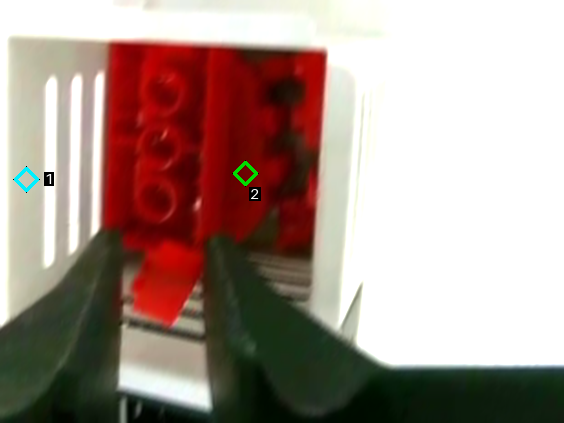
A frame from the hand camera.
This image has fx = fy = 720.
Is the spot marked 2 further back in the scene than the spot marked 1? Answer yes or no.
yes
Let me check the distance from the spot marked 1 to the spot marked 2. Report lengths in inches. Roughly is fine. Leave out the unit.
3
